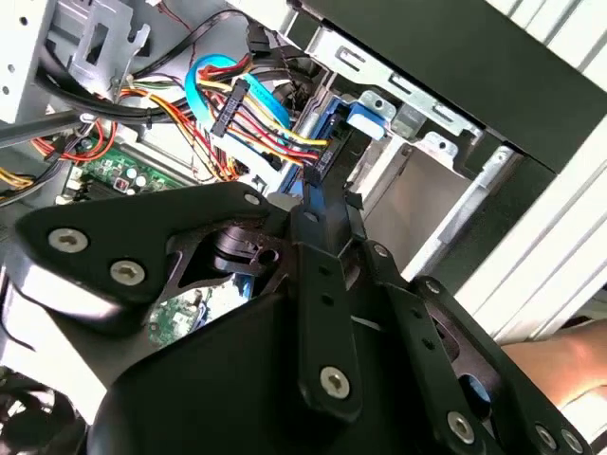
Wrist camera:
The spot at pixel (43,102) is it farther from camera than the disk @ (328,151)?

Yes.

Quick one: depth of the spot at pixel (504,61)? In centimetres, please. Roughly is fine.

15

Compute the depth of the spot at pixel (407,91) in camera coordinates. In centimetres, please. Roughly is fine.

16

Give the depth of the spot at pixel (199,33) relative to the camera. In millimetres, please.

289

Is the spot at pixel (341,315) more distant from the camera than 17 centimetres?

No.

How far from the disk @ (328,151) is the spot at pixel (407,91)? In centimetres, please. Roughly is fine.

4

